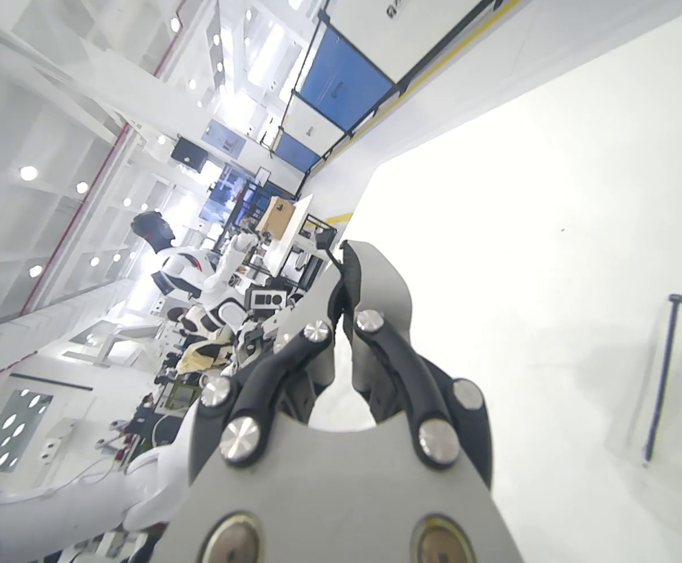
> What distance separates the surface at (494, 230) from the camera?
I'd estimate 305 millimetres.
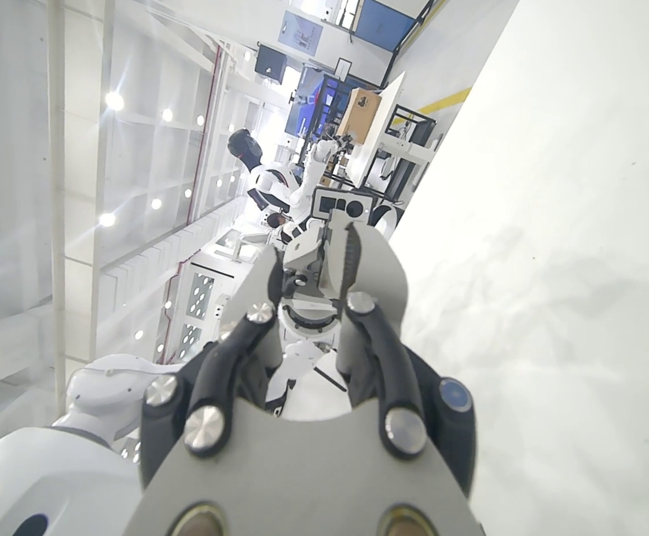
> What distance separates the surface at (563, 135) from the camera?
I'd estimate 262 millimetres.
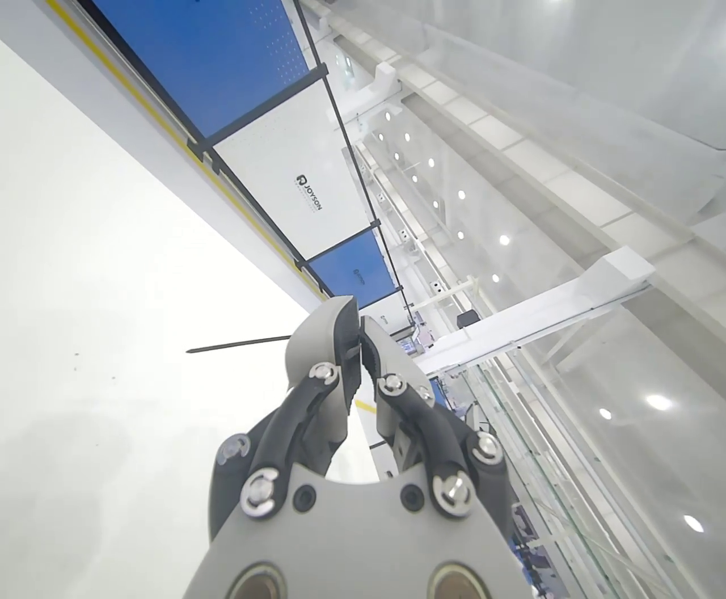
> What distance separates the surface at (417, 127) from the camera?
I'd estimate 5038 millimetres.
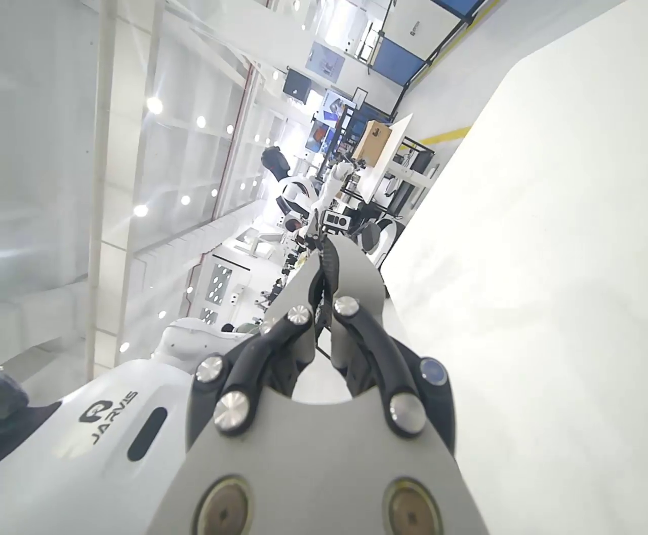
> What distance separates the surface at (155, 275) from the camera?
I'd estimate 4120 millimetres.
